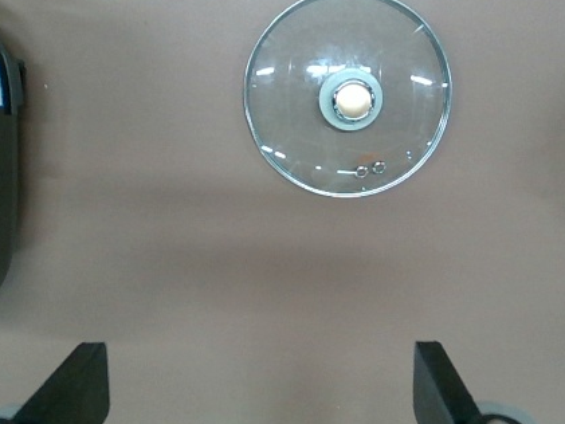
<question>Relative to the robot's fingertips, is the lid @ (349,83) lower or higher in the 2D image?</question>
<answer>Higher.</answer>
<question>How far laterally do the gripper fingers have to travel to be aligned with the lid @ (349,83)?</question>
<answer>Right 70 millimetres.</answer>
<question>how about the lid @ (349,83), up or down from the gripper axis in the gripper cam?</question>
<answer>Up.</answer>
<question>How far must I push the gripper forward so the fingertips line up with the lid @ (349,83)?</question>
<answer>428 millimetres.</answer>
